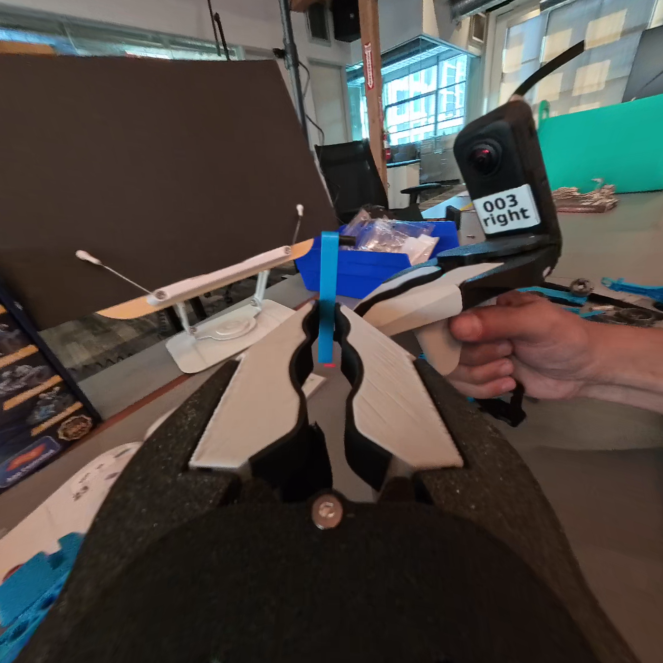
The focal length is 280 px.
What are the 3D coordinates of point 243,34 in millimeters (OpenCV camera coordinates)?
(-1106, -3730, 3488)

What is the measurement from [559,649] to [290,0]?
230.14 inches

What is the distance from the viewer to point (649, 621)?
151 mm

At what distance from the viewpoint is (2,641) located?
0.307 ft

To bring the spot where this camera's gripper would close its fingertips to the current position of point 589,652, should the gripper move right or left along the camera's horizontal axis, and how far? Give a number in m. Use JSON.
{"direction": "right", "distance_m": 0.035}

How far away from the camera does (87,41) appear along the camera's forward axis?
276.7 centimetres

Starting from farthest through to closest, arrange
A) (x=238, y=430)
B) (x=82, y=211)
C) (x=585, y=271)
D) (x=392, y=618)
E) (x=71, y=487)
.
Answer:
(x=585, y=271)
(x=82, y=211)
(x=71, y=487)
(x=238, y=430)
(x=392, y=618)

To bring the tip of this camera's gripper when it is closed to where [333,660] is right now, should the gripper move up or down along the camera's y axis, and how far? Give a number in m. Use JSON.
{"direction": "down", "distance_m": 0.058}

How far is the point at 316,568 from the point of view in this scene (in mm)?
45

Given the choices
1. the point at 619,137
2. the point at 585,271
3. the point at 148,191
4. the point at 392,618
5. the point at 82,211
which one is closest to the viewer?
the point at 392,618

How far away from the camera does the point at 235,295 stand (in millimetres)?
2680

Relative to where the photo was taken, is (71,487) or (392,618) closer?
(392,618)

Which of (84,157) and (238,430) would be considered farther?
(84,157)

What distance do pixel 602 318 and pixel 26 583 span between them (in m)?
0.537

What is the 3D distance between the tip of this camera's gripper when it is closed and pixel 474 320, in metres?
0.081

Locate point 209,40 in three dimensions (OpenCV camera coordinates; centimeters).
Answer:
(-143.9, -342.0, 327.0)

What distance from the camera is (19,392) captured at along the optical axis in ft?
0.941

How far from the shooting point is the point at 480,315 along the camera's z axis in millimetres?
161

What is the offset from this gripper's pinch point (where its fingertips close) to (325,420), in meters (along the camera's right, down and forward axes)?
(-0.007, 0.113, 0.157)

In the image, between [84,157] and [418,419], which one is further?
[84,157]

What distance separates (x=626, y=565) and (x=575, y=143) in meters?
1.285

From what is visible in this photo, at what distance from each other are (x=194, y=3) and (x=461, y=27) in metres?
4.535

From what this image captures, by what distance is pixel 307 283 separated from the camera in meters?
0.643

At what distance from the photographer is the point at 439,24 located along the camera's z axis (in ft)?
14.604

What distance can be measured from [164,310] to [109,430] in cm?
177.0

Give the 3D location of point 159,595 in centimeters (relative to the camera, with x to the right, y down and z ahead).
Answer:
(-2.6, 4.0, 4.2)

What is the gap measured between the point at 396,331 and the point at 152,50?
4.777m
